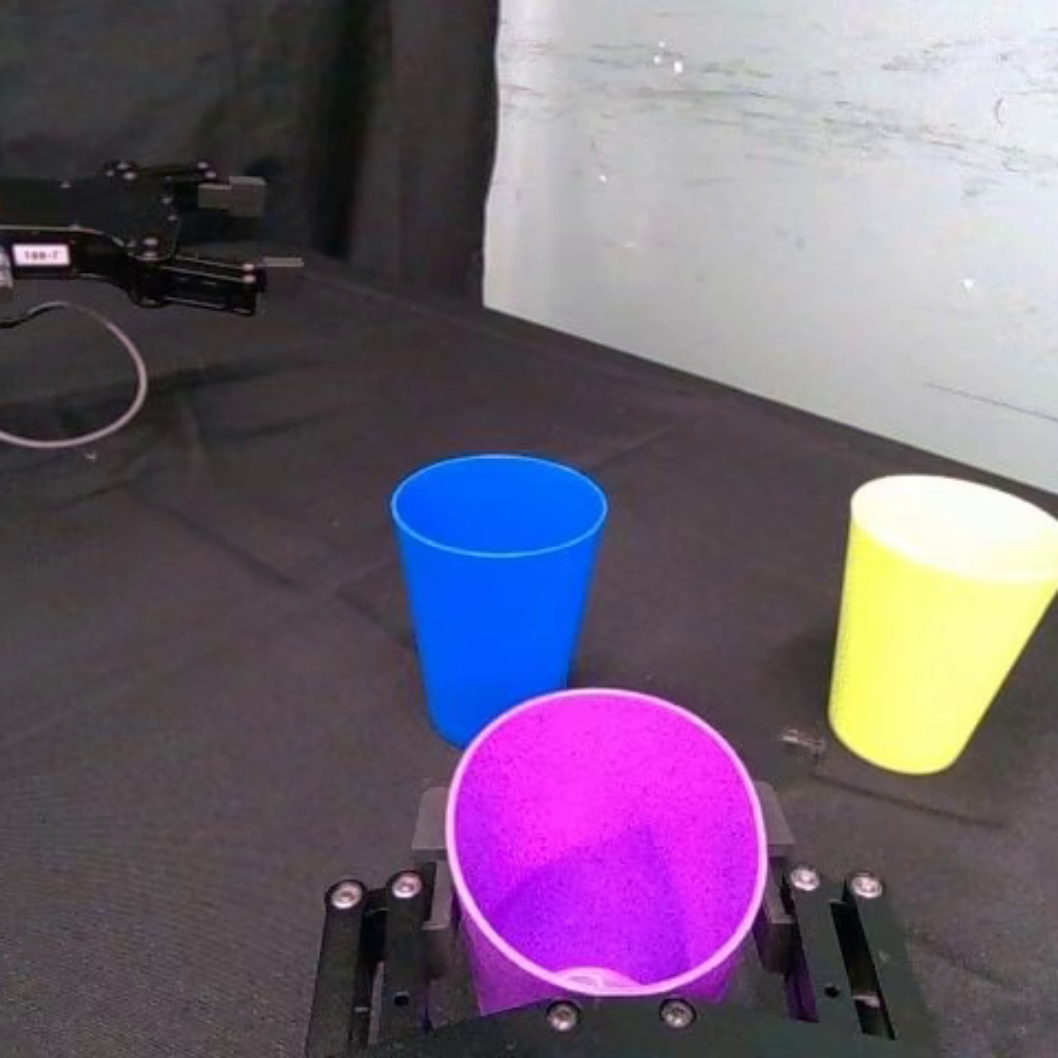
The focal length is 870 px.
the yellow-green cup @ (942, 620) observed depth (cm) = 24.3
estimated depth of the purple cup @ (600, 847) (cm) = 18.5
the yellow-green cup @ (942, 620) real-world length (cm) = 9.5
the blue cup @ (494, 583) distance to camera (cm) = 23.5
